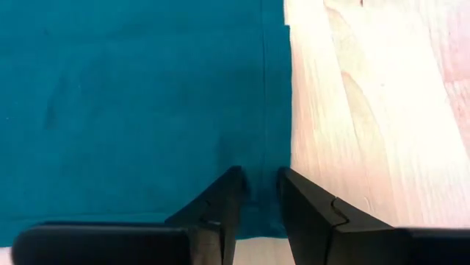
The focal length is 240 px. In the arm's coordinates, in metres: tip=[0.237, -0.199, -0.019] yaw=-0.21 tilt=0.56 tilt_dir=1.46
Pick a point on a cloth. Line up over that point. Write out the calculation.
Cloth: at (145, 81)
Going straight down, the gripper lands at: (259, 176)
Gap right in the picture ≈ -0.054 m
Gap up in the picture ≈ 0.045 m
Picture right, in the arm's axes = (cos(yaw), sin(yaw)) = (cos(-0.21), sin(-0.21)) = (0.978, -0.208)
Picture up, in the arm's axes = (-sin(yaw), cos(yaw)) = (0.208, 0.978)
Move = gap right * picture right + gap up * picture up = -0.054 * (0.978, -0.208) + 0.045 * (0.208, 0.978) = (-0.043, 0.055) m
Goal = tip + move = (0.237, -0.199) + (-0.043, 0.055) = (0.194, -0.144) m
Length of the move = sqrt((-0.043)^2 + 0.055^2) = 0.070 m
Already lined up (within 0.02 m)? 0.070 >= 0.02, so no
